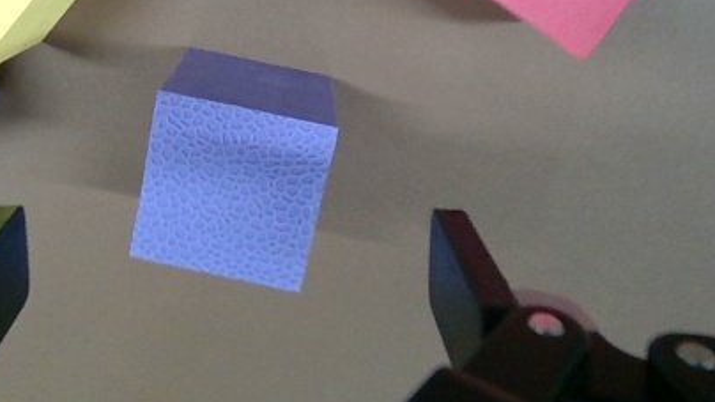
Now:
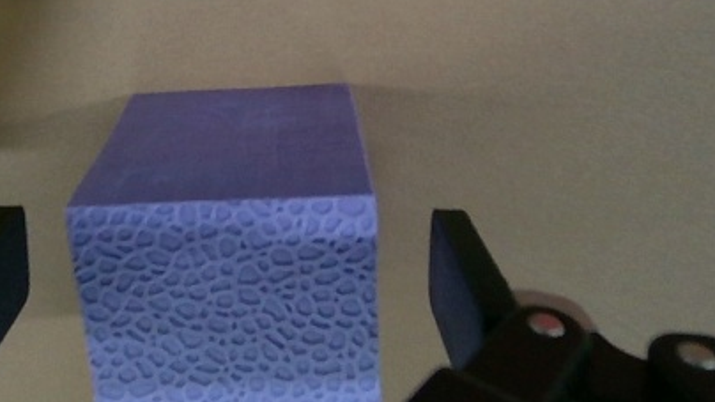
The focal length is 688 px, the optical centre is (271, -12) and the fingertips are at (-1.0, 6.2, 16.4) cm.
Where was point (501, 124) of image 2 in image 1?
[421, 129]
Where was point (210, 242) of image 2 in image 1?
[236, 132]
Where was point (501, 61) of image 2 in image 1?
[431, 87]
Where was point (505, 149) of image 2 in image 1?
[420, 146]
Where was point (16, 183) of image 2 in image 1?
[93, 84]
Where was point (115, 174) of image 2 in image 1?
[186, 82]
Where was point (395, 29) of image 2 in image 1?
[370, 48]
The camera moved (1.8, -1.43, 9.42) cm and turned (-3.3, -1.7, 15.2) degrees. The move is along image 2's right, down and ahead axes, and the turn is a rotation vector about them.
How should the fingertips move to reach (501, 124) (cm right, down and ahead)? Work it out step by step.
In image 1: (421, 129)
Lens distortion: small
Without the rotation = (421, 129) rotated by (3.3, 1.7, -15.2) degrees = (468, 43)
Disparity in y = 43 - 124 = -81 px
Pixels from centre = 43 - (-12) = 55 px
Depth = (focal length · move down - pixels from centre · move ahead) / disparity = (688 · (-1.43) - 55 · 9.42) / (-81) = (-983.84 - 518.1) / (-81) = -1501.94 / (-81) = 18.5 cm
Right of the camera = (x - centre x) · depth / focal length = (501 - 271) · 18.5 / 688 = 6.2 cm
Down from the camera = (y - centre y) · depth / focal length = (124 - (-12)) · 18.5 / 688 = 3.7 cm
From the fingertips = (right, down, depth) - fingertips = (6.2, 3.7, 18.5) - (-1.0, 6.2, 16.4) = (7.2, -2.5, 2.1) cm
Is that point where the fingertips would close? no
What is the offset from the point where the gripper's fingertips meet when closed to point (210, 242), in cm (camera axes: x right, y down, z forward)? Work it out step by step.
In image 1: (236, 132)
Lens distortion: small
Without the rotation = (236, 132) rotated by (3.3, 1.7, -15.2) degrees = (290, 93)
Disparity in y = 93 - 242 = -149 px
Pixels from centre = 93 - (-12) = 105 px
Depth = (focal length · move down - pixels from centre · move ahead) / disparity = (688 · (-1.43) - 105 · 9.42) / (-149) = (-983.84 - 989.1) / (-149) = -1972.94 / (-149) = 13.2 cm
Right of the camera = (x - centre x) · depth / focal length = (210 - 271) · 13.2 / 688 = -1.2 cm
Down from the camera = (y - centre y) · depth / focal length = (242 - (-12)) · 13.2 / 688 = 4.9 cm
From the fingertips = (right, down, depth) - fingertips = (-1.2, 4.9, 13.2) - (-1.0, 6.2, 16.4) = (-0.2, -1.3, -3.2) cm
Is that point where the fingertips would close? maybe
